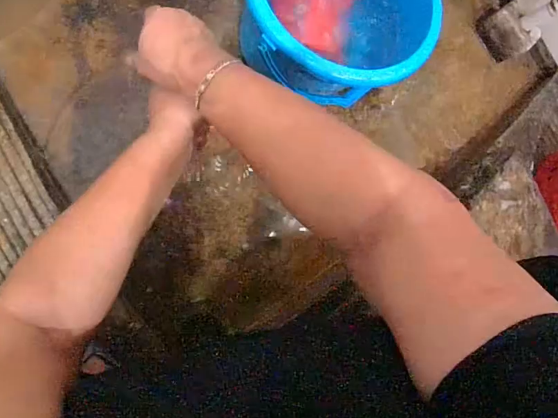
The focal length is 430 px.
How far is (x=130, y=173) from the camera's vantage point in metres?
0.338

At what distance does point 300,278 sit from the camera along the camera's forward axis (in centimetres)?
69.4

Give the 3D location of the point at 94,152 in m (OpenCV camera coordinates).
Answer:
(-0.289, -0.085, 0.623)

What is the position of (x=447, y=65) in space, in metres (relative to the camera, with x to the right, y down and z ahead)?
(0.349, -0.278, 0.782)

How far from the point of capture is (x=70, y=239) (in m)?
0.290

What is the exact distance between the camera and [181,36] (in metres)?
0.356

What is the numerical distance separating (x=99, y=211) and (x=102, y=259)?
0.126ft

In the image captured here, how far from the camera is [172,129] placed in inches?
14.42

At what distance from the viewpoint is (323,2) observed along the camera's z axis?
1.817ft

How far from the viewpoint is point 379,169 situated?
11.48 inches

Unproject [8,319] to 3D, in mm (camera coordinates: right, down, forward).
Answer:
(-173, 79, 232)

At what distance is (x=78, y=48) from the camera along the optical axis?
61.5 cm

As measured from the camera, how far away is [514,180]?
2.025 feet
